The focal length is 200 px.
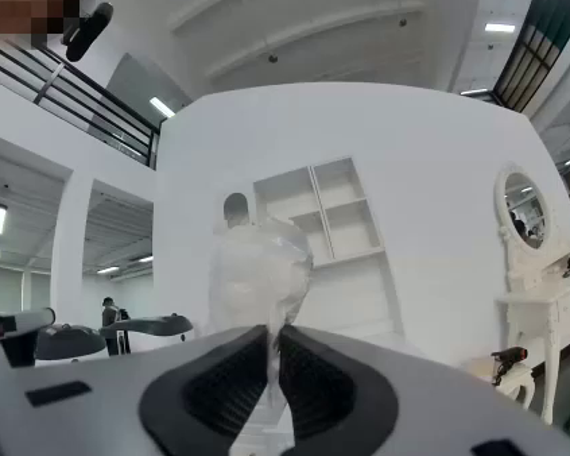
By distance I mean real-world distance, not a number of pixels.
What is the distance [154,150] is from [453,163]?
3.441 m

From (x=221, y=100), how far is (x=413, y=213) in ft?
7.823

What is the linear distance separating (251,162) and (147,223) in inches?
101.36

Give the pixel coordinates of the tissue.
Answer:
(260, 275)

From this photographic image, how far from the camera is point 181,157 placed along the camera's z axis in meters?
2.162

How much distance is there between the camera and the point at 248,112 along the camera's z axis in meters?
1.965

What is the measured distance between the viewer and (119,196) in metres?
1.915

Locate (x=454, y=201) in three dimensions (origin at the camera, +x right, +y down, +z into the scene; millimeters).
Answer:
(1181, -184, 1183)

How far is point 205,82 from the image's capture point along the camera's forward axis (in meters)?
4.090

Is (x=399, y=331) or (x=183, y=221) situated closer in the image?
(x=399, y=331)

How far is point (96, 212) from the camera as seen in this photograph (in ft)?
7.990

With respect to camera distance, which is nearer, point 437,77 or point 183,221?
point 183,221

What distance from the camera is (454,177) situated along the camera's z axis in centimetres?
121.5

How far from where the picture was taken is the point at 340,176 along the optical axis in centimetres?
145.4

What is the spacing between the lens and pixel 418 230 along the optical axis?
1.221m

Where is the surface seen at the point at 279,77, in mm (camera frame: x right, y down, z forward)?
(-103, -3635, 4269)

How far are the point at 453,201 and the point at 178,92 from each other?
15.475ft

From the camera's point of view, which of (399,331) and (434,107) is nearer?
(399,331)
